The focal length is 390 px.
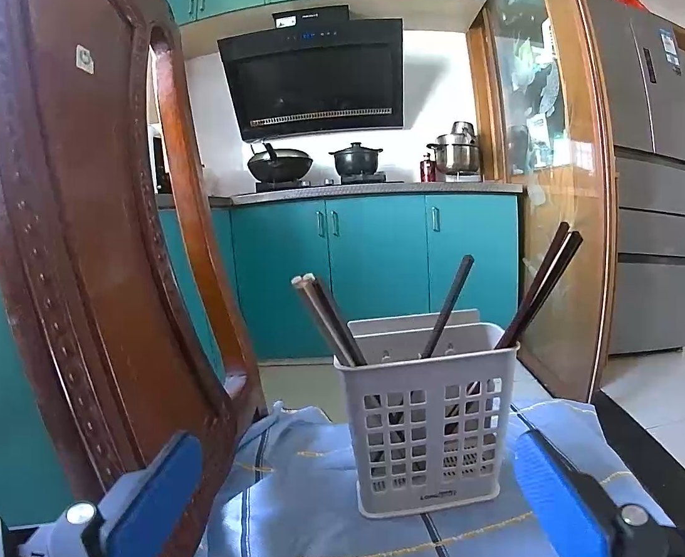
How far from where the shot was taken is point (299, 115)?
1.828m

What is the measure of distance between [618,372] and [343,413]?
1.210m

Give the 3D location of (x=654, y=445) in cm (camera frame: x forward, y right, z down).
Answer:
(81.7, 96.7, 47.7)

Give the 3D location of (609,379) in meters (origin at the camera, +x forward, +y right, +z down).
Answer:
(1.287, 1.111, 0.384)

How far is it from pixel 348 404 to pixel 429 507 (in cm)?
13.3

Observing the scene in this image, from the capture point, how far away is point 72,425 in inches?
5.80

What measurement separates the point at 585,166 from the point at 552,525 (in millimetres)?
1230

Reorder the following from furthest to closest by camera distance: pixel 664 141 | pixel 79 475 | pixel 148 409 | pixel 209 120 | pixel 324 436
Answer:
pixel 209 120
pixel 664 141
pixel 324 436
pixel 148 409
pixel 79 475

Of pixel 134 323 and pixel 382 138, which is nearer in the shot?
pixel 134 323

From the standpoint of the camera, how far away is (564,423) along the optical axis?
376 mm

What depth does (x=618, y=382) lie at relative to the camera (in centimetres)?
124.8

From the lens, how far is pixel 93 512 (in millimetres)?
60

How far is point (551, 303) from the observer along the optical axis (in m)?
1.298

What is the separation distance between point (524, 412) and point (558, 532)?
396mm

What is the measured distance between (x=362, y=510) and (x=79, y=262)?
29.9 cm

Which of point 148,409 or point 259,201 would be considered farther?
point 259,201

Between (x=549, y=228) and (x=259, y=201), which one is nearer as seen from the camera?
(x=549, y=228)

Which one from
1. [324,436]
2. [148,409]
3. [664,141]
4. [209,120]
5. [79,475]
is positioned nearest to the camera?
[79,475]

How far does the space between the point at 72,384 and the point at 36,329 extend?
3.4 centimetres

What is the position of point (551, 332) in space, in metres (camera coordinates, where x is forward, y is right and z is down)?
(1.294, 0.784, 0.183)

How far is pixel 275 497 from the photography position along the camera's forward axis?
12.58 inches

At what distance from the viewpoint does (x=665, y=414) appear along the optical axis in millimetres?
965

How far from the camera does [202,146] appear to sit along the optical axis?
192.0cm
